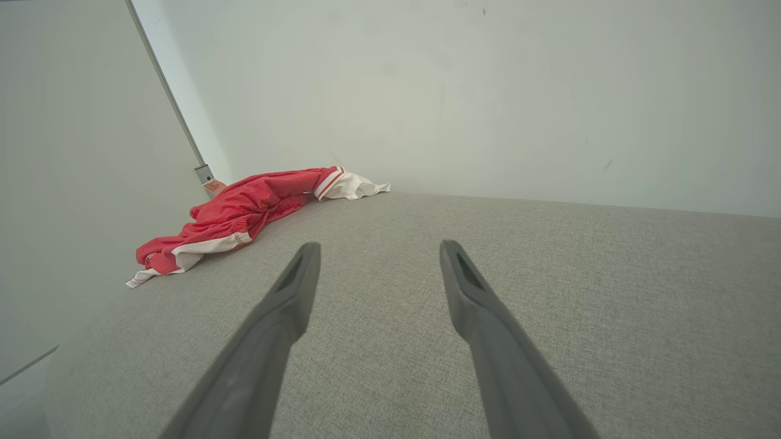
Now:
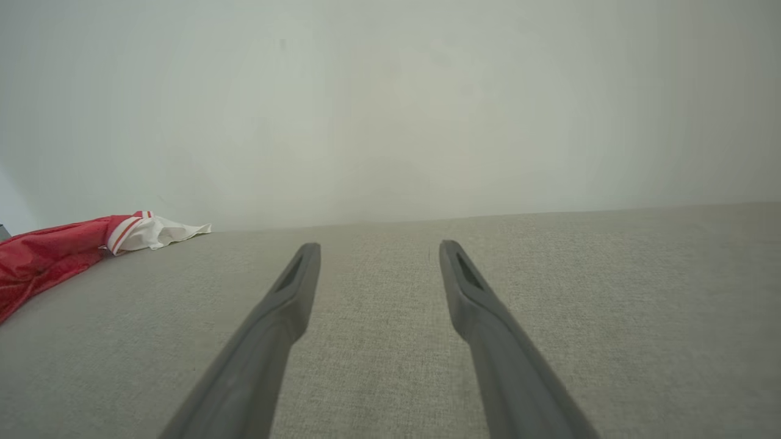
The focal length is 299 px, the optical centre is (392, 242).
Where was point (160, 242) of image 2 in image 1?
[355, 195]
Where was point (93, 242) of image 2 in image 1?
[306, 188]
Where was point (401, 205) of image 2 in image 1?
[575, 184]
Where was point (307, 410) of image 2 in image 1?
[580, 355]
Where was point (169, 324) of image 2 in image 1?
[407, 263]
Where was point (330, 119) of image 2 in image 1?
[518, 89]
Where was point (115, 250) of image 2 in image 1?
[320, 196]
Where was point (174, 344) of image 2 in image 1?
[422, 280]
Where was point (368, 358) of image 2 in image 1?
[626, 324]
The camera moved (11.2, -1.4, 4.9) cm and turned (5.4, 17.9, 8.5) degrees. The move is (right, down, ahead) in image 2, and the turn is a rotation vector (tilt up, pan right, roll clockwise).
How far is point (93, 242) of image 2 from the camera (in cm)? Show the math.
Match in image 1: (306, 188)
Lens distortion: too large to triangulate
Depth ~ 40.1 cm
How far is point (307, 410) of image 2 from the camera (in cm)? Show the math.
Match in image 1: (580, 355)
Lens distortion: small
Without the rotation = (580, 355) rotated by (-5.4, -17.9, -8.5) degrees = (486, 350)
Parallax in x = 486 - 307 = 179 px
Pixels from centre = 486 - 392 = 94 px
Depth = (focal length * move right - pixels from centre * move ahead) / parallax = (299 * 11.2 - 94 * 4.9) / 179 = (3348.8 - 460.6) / 179 = 2888.2 / 179 = 16.1 cm
